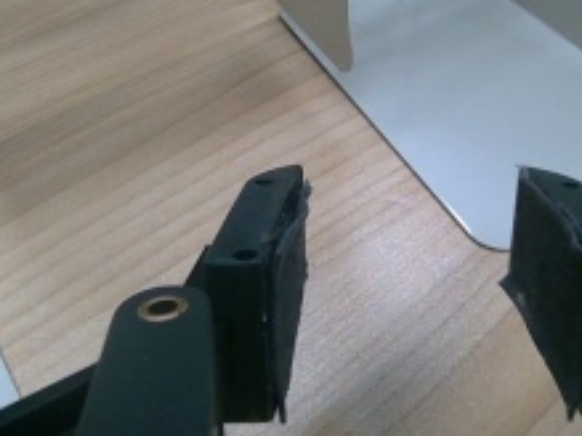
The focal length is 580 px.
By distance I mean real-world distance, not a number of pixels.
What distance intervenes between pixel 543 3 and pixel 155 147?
0.494 ft

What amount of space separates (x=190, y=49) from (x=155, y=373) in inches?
6.65

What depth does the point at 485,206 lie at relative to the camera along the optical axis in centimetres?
15.5

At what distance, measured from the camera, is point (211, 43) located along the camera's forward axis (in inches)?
8.29

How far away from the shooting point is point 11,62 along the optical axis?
20.9 centimetres

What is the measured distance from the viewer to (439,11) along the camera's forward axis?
0.22 meters

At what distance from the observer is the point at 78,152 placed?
17.9 centimetres

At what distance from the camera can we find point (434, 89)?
0.614 ft

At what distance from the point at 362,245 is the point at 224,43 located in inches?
4.02

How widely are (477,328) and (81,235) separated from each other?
4.09 inches

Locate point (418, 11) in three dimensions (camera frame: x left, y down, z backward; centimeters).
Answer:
(-5.0, -8.1, -21.7)

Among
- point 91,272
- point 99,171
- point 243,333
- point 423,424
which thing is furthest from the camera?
point 99,171

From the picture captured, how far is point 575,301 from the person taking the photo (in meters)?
0.07

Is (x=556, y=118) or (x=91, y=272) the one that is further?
(x=556, y=118)

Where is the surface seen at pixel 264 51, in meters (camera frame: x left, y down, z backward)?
(0.009, -0.060, -0.206)

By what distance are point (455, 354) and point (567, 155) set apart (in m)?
0.08

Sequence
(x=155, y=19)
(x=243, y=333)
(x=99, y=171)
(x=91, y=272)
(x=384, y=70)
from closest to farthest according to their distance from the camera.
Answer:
(x=243, y=333) < (x=91, y=272) < (x=99, y=171) < (x=384, y=70) < (x=155, y=19)

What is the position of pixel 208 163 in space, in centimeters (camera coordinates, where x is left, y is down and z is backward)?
(2.4, -1.6, -17.3)

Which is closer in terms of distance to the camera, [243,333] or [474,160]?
[243,333]

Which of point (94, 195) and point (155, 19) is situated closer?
point (94, 195)

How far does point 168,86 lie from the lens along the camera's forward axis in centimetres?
19.6

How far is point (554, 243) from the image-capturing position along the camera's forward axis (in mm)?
81

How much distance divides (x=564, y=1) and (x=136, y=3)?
163mm
